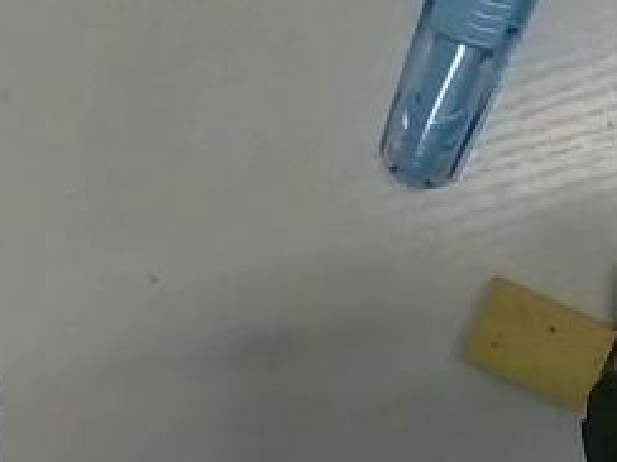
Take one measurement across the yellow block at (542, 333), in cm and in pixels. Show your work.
True span ≈ 2.2 cm
Edge pixels: (519, 386), (556, 303)
Span in the image = sqrt((556 - 519)^2 + (386 - 303)^2) = 91 px
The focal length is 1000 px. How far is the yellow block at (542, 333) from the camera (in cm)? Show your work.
Distance from the camera = focal length * true span / span in the image = 1000 * 2.2 / 91 = 24.2 cm
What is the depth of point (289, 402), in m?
0.263
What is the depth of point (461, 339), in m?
0.250
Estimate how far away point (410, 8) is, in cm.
25.1
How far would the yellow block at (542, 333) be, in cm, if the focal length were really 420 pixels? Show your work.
Distance from the camera = focal length * true span / span in the image = 420 * 2.2 / 91 = 10.2 cm
